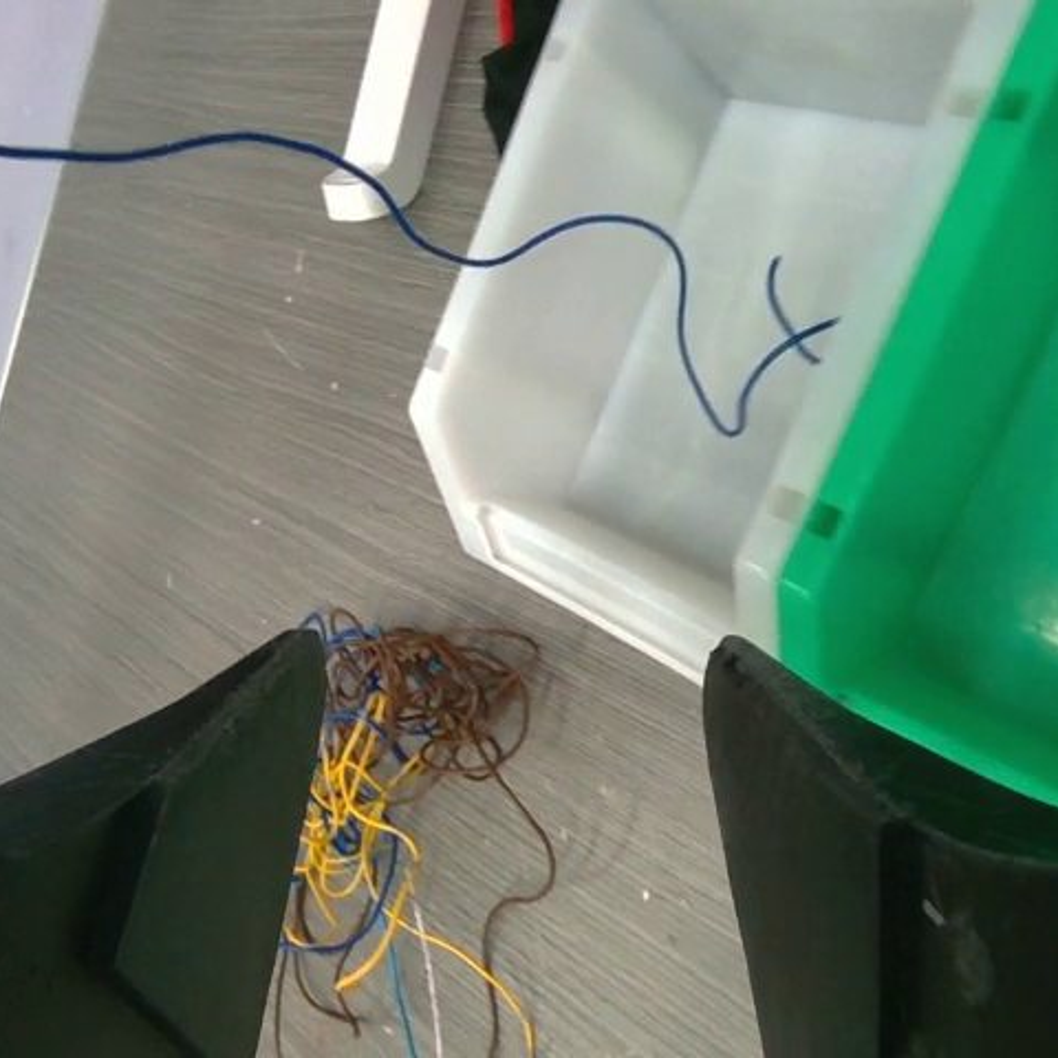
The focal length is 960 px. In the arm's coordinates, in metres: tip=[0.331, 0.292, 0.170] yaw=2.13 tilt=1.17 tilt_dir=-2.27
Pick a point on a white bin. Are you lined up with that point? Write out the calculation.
White bin: pixel (761, 122)
Spot straight below the gripper: (828, 688)
Gap right in the image ≈ -0.007 m
Gap up in the image ≈ 0.178 m
Image right, in the arm's axes = (cos(yaw), sin(yaw)) = (cos(2.13), sin(2.13)) = (-0.531, 0.848)
Image up, in the arm's axes = (-sin(yaw), cos(yaw)) = (-0.848, -0.531)
Move = gap right · image right + gap up · image up = -0.007 · (-0.531, 0.848) + 0.178 · (-0.848, -0.531) = (-0.147, -0.100) m
Target = tip + move = (0.331, 0.292) + (-0.147, -0.100) = (0.184, 0.192) m
Distance to move = √((-0.147)² + (-0.100)²) = 0.178 m
Lined up (within 0.02 m)? 0.178 ≥ 0.02, so no
